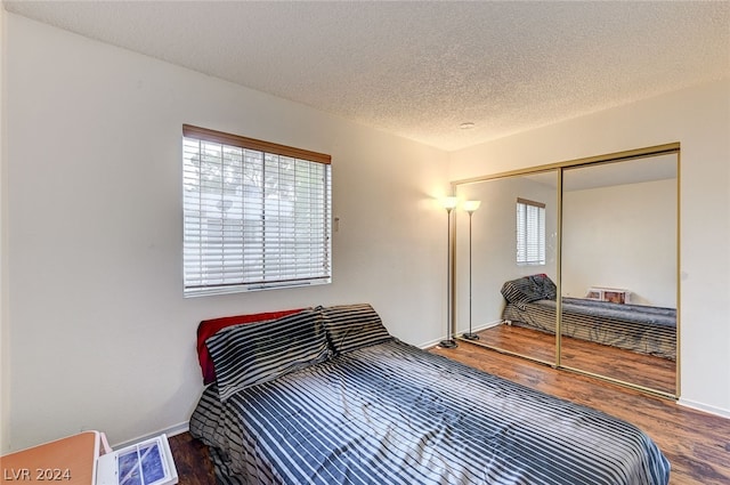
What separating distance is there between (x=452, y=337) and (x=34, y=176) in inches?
160

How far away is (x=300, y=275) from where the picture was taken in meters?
2.72

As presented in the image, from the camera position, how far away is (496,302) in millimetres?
3834

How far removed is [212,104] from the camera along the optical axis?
222cm

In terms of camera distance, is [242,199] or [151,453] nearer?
[151,453]

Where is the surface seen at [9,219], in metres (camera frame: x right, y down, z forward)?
(-1.82, -0.12, 1.58)

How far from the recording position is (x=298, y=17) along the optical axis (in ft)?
5.39

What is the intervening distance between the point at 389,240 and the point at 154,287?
7.06ft

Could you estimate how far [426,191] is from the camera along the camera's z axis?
3762 mm

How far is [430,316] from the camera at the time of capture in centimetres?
379

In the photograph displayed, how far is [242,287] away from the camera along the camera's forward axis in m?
2.37

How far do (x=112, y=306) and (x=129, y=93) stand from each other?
1.32 metres

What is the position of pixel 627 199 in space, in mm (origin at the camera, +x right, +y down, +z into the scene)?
(2464, -406, 2887)

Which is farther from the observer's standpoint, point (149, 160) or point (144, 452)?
point (149, 160)

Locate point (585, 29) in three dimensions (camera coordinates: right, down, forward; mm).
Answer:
(1237, -1195, 1726)

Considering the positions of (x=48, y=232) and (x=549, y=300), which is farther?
(x=549, y=300)

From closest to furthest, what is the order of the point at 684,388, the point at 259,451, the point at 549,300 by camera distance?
the point at 259,451, the point at 684,388, the point at 549,300

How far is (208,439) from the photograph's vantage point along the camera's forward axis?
1876 mm

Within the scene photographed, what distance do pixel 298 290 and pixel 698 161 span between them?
131 inches

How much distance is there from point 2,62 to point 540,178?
4127mm

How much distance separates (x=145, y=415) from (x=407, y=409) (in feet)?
5.47

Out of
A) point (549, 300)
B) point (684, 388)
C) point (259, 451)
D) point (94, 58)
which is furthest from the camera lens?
point (549, 300)

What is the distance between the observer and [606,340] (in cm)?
314
